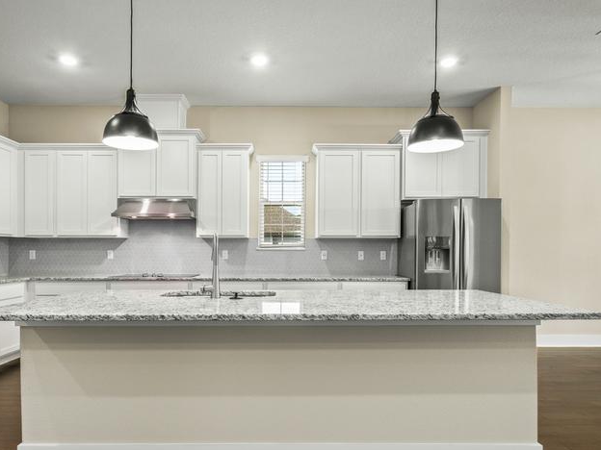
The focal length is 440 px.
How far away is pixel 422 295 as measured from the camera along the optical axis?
2.79 meters

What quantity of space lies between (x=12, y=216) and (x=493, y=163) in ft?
18.7

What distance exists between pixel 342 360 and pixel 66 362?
4.93 feet

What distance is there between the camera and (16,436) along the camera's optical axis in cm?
263

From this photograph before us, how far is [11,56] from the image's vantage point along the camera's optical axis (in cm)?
410

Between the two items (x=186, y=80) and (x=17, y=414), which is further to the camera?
(x=186, y=80)

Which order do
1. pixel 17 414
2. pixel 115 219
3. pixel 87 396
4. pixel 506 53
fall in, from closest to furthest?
1. pixel 87 396
2. pixel 17 414
3. pixel 506 53
4. pixel 115 219

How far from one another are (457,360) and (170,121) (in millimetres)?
4174

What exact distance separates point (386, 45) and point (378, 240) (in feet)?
7.93

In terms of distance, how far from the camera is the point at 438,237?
16.0 ft

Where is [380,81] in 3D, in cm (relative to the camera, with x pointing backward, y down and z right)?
(-496, -156, 86)

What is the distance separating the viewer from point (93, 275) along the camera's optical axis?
209 inches

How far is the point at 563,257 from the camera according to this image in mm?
5866

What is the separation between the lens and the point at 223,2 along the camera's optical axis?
3.36m

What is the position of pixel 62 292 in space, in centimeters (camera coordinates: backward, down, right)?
(-478, 78, -274)

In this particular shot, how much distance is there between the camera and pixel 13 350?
445 centimetres

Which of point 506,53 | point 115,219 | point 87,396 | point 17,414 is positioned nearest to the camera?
point 87,396

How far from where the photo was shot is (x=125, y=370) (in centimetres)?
228

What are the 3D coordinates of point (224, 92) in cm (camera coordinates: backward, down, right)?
(-520, -155, -90)

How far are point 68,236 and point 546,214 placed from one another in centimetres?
599

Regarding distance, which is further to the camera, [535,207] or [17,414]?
[535,207]

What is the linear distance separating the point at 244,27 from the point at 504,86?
312cm

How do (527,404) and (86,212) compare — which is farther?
(86,212)
